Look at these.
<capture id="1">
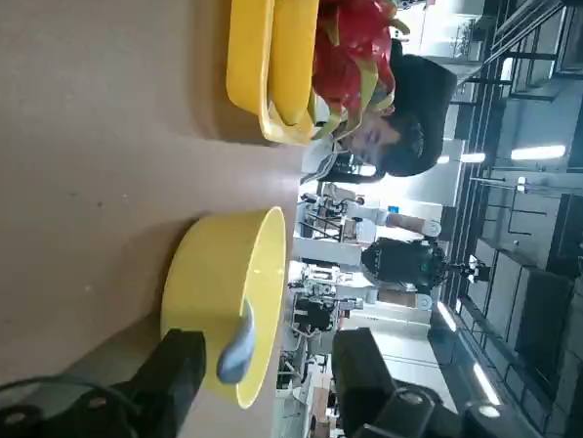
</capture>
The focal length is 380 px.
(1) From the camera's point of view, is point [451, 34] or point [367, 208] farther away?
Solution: Point [451, 34]
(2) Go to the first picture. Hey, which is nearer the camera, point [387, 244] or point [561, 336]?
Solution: Point [387, 244]
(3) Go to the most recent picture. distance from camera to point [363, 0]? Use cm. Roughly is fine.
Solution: Around 34 cm
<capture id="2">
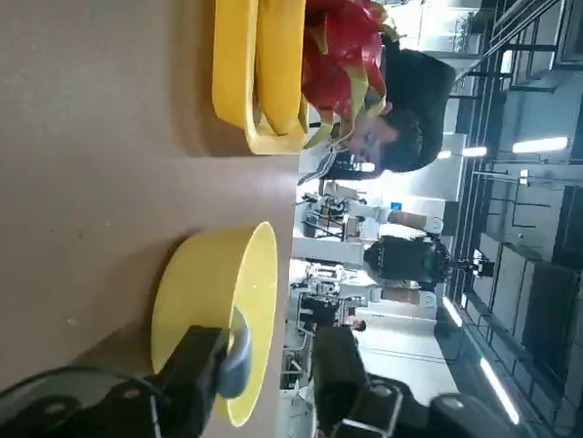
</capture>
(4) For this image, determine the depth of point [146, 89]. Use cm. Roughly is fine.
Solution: Around 17 cm
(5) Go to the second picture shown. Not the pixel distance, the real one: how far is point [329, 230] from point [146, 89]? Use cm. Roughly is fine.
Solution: Around 528 cm
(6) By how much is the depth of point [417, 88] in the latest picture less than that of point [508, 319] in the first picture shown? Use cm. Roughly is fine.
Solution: 429 cm
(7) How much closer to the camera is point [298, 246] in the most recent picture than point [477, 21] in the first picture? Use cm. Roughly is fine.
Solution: 308 cm
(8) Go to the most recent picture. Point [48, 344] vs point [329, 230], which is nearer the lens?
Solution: Point [48, 344]
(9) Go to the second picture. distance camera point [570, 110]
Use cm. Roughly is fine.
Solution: Around 499 cm
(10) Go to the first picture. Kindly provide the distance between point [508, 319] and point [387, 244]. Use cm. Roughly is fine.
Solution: Around 443 cm
